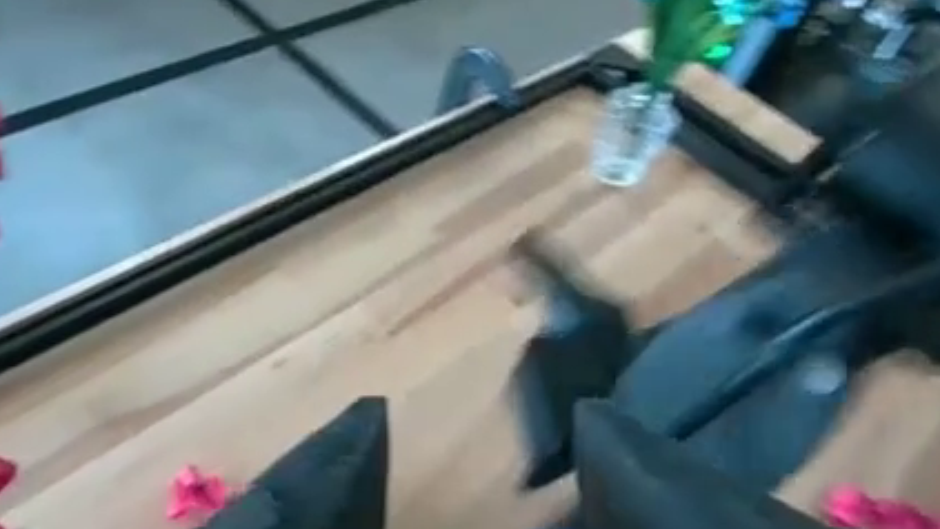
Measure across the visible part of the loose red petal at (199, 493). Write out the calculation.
Physical size ≈ 3.5 cm
Edge pixels: (170, 493), (225, 493)
Apparent size = 225 - 170 = 55 px
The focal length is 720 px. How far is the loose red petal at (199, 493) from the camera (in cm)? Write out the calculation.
Distance from the camera = focal length * physical size / apparent size = 720 * 3.5 / 55 = 45.8 cm
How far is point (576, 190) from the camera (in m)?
0.732
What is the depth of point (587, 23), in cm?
270.4
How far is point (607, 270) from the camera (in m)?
0.668
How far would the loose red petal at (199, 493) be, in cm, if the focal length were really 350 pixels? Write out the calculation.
Distance from the camera = focal length * physical size / apparent size = 350 * 3.5 / 55 = 22.3 cm
